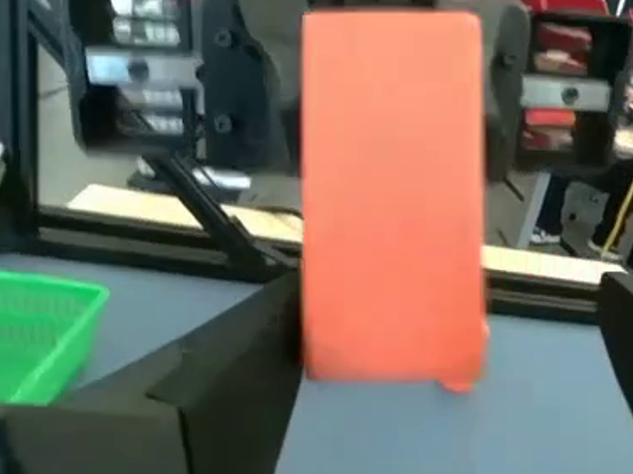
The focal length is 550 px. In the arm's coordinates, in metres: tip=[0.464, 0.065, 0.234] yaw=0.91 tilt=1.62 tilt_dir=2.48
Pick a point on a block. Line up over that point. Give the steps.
Block: pixel (390, 183)
Going straight down, the gripper lands: below the image
Error right in the image ≈ -0.016 m
Error up in the image ≈ -0.011 m (measured parallel to the ground, though from here the point appears above the landing spot)
Image right, in the arm's axes = (cos(yaw), sin(yaw)) = (cos(0.91), sin(0.91)) = (0.614, 0.790)
Image up, in the arm's axes = (-sin(yaw), cos(yaw)) = (-0.790, 0.614)
Move = error right * image right + error up * image up = -0.016 * (0.614, 0.790) + (-0.011) * (-0.790, 0.614) = (-0.001, -0.019) m
New position = tip + move = (0.464, 0.065) + (-0.001, -0.019) = (0.463, 0.046) m
Length of the move = sqrt((-0.001)^2 + (-0.019)^2) = 0.019 m
Lined up before the move (within 0.02 m)? 0.019 < 0.02, so yes
